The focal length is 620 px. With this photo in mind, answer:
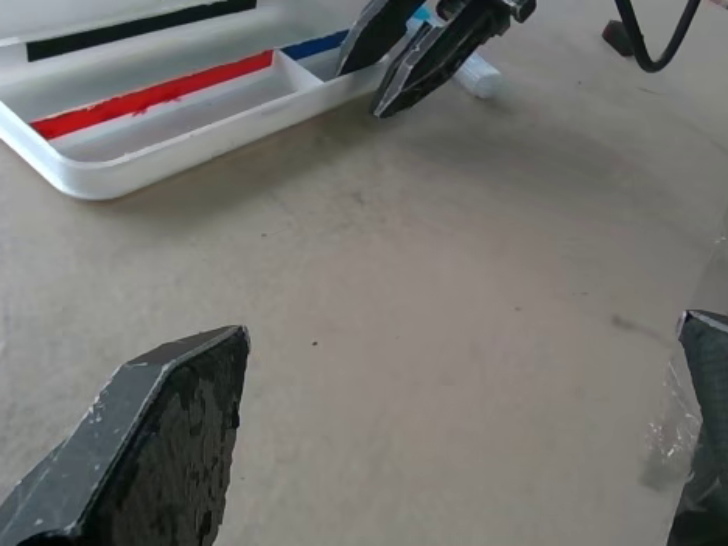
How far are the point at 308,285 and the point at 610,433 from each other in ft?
0.420

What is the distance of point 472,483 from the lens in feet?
0.644

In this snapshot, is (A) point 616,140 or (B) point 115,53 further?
(A) point 616,140

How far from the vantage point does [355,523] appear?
0.180 metres

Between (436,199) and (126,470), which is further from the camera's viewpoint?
(436,199)

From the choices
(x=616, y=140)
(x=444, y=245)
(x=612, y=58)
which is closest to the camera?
(x=444, y=245)

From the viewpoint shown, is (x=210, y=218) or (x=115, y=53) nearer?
(x=210, y=218)

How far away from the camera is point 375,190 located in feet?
0.941

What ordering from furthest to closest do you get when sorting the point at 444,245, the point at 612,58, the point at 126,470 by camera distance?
the point at 612,58, the point at 444,245, the point at 126,470

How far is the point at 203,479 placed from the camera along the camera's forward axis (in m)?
0.081

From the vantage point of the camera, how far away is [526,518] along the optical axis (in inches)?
7.54

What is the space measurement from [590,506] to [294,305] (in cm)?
12.7

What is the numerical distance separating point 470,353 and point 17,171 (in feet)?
0.615

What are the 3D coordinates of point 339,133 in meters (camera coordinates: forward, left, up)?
(0.311, 0.011, 0.069)

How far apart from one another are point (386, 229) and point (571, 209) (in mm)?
107

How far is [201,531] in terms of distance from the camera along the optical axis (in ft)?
0.263

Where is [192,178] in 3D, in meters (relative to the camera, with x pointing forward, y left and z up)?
(0.266, 0.071, 0.040)

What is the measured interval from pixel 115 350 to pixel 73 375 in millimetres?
15

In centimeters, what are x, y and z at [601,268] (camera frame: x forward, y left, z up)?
(28.7, -11.4, 0.2)

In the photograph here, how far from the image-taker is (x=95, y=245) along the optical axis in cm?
23.1

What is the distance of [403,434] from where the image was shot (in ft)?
0.668

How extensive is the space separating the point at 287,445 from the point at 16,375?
0.275ft

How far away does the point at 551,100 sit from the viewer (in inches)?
15.37
